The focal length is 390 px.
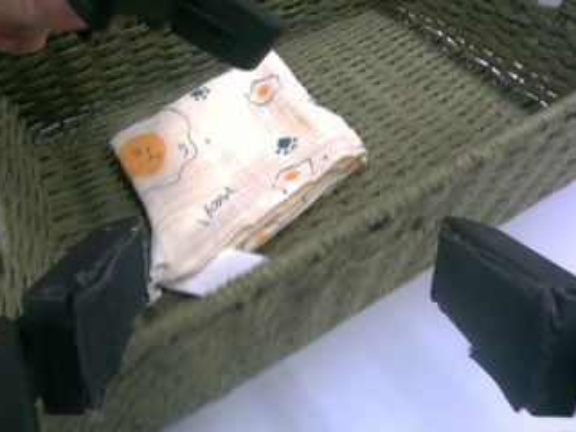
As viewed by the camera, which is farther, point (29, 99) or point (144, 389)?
point (29, 99)

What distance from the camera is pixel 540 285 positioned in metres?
0.069

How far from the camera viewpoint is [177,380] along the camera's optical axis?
0.145 metres

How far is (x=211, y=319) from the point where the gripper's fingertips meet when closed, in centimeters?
3.3

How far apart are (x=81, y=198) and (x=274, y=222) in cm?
14.8

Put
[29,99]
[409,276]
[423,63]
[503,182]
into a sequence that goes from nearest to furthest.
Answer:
[503,182]
[409,276]
[29,99]
[423,63]

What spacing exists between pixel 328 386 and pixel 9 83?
29.8 cm

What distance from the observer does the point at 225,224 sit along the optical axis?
23.2cm

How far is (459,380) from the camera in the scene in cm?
21.4

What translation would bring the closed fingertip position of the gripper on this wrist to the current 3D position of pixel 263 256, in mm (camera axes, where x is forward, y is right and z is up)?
(136, -16, -19)

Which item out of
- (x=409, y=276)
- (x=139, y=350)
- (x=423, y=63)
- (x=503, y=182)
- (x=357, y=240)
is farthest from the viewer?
(x=423, y=63)

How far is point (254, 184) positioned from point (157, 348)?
15.9cm

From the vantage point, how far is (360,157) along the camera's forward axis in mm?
264

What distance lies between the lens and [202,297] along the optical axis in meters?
0.112

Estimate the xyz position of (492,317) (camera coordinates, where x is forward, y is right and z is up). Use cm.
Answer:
(7.9, 4.0, -2.0)

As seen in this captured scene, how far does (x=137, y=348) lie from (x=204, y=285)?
0.135 metres

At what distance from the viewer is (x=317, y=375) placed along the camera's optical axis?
0.214m

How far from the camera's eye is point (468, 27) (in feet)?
1.137

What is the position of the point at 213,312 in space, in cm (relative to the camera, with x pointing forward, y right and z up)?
(11.2, -2.2, -2.8)

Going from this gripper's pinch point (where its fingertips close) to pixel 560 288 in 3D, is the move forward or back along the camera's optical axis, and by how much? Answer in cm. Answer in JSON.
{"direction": "back", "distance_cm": 4.6}

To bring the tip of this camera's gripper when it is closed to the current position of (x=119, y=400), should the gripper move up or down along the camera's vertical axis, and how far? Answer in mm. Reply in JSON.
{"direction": "down", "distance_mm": 57}

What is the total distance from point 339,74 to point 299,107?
0.313ft

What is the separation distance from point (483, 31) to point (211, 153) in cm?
25.1

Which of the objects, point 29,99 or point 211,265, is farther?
point 29,99

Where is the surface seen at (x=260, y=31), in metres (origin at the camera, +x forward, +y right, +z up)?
(0.146, -0.011, 0.069)

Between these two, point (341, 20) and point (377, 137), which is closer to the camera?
point (377, 137)

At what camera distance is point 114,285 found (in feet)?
0.242
